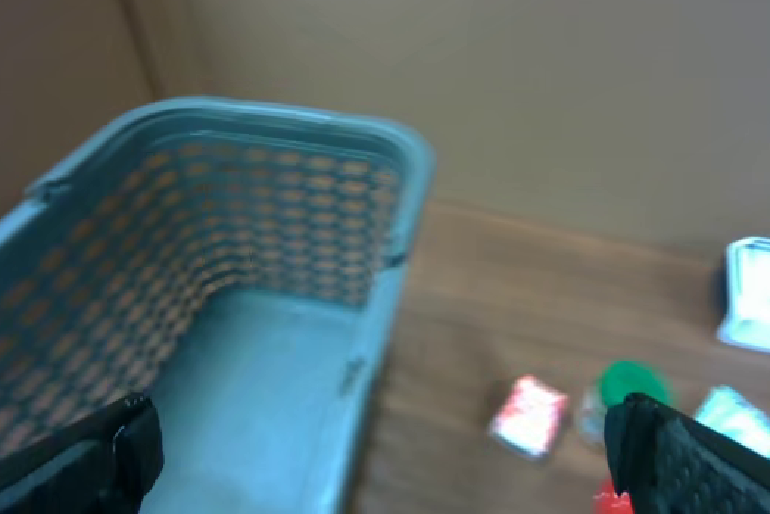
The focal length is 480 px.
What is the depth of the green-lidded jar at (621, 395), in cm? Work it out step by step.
Real span: about 10.3 cm
Edge pixels: (577, 423), (659, 372)
Span in pixels = sqrt((659 - 577)^2 + (423 - 372)^2) = 97 px
Distance from the camera = focal length * real span / span in pixels = 480 * 10.3 / 97 = 51.0 cm
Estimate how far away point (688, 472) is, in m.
0.074
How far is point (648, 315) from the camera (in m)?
0.642
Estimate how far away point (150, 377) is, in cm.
53.2
